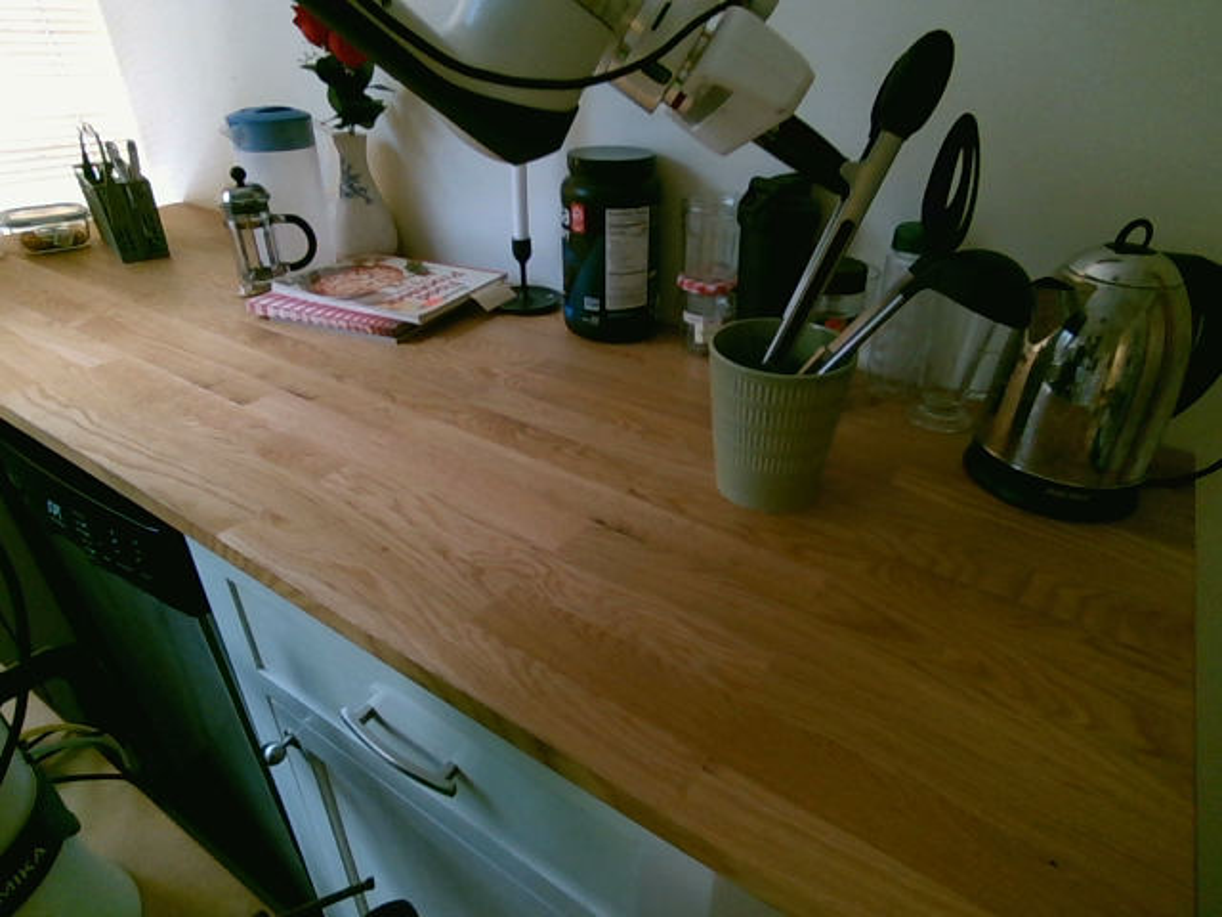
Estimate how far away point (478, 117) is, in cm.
47.5
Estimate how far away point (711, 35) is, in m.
0.50
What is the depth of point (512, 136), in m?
0.49
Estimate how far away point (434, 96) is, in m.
0.46
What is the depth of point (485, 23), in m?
0.46
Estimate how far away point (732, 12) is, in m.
0.49
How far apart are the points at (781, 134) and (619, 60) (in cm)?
13.6
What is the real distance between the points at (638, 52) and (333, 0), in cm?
22.6
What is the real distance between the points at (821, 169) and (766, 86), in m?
0.12
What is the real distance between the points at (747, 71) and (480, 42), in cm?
17.4
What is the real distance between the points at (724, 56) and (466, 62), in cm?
16.9
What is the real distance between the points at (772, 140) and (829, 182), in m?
0.06
